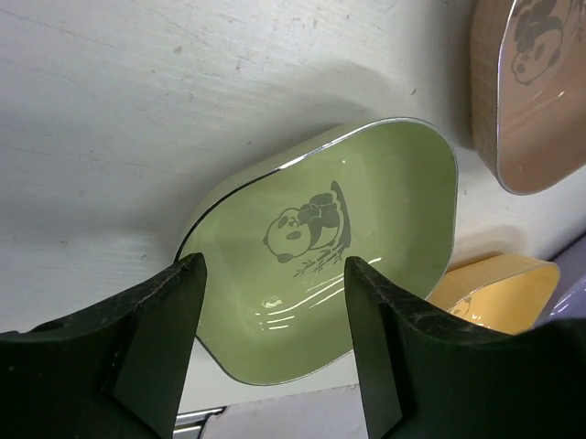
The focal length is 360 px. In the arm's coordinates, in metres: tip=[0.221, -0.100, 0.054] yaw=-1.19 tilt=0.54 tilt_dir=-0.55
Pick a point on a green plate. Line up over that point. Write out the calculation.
Green plate: at (364, 191)
Spot straight below the gripper: (243, 220)
Offset right in the image ≈ 0.070 m
Offset up in the image ≈ 0.001 m
Image right, in the arm's axes = (cos(yaw), sin(yaw)) = (cos(-1.19), sin(-1.19)) = (0.372, -0.928)
Image up, in the arm's axes = (-sin(yaw), cos(yaw)) = (0.928, 0.372)
Move = offset right × image right + offset up × image up = 0.070 × (0.372, -0.928) + 0.001 × (0.928, 0.372) = (0.027, -0.065) m
Goal = tip + move = (0.221, -0.100) + (0.027, -0.065) = (0.248, -0.165) m
Length of the move = √(0.027² + (-0.065)²) = 0.070 m
Lined up already (within 0.02 m)? 0.070 ≥ 0.02, so no
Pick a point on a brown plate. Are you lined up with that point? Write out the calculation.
Brown plate: at (527, 46)
Spot straight below the gripper: (243, 220)
Offset right in the image ≈ 0.162 m
Offset up in the image ≈ 0.071 m
Image right, in the arm's axes = (cos(yaw), sin(yaw)) = (cos(-1.19), sin(-1.19)) = (0.372, -0.928)
Image up, in the arm's axes = (-sin(yaw), cos(yaw)) = (0.928, 0.372)
Move = offset right × image right + offset up × image up = 0.162 × (0.372, -0.928) + 0.071 × (0.928, 0.372) = (0.126, -0.124) m
Goal = tip + move = (0.221, -0.100) + (0.126, -0.124) = (0.347, -0.224) m
Length of the move = √(0.126² + (-0.124)²) = 0.177 m
Lined up (within 0.02 m)? 0.177 ≥ 0.02, so no
